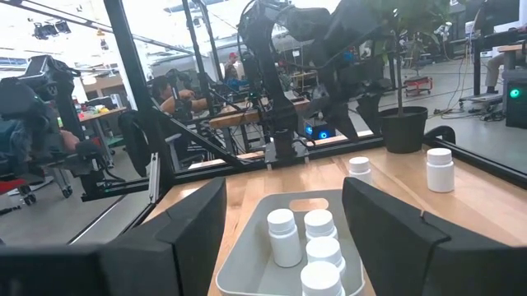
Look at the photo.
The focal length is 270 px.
est. length of the bottle located at (284, 238) = 8.0 cm
camera proximity the black pot located at (401, 128) vs the cap located at (281, 217) = the cap
breadth of the cap located at (281, 217) = 3.6 cm
